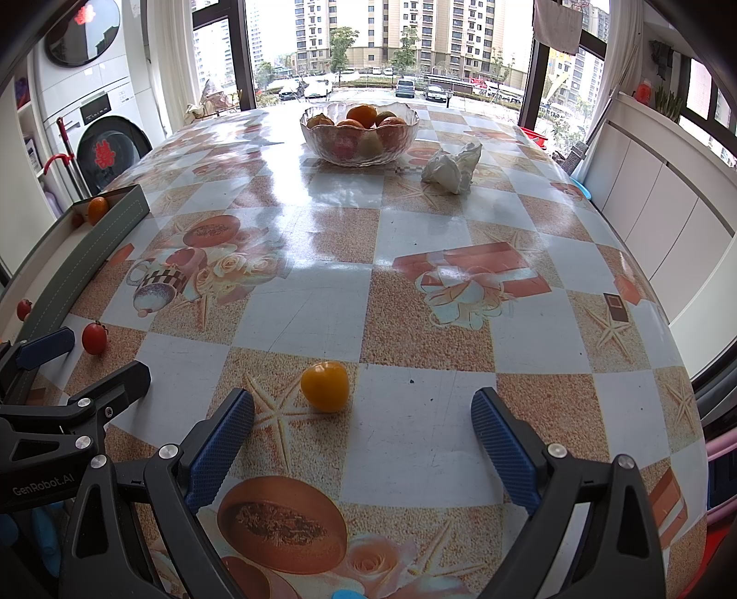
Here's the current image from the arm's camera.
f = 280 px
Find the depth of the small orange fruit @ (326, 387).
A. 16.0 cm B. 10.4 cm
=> B
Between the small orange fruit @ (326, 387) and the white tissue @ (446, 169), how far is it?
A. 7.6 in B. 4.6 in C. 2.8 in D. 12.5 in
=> A
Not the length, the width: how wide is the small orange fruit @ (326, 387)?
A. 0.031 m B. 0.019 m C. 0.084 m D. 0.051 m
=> B
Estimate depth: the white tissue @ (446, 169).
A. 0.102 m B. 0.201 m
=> B
